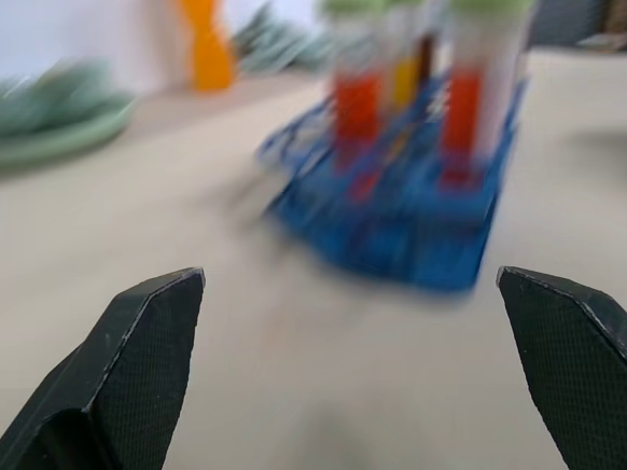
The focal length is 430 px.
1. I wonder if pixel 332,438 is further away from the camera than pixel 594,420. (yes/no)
Yes
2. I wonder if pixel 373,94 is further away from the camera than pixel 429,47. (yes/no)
No
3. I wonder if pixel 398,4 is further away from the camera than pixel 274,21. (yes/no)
No
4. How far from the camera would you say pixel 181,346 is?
85 millimetres
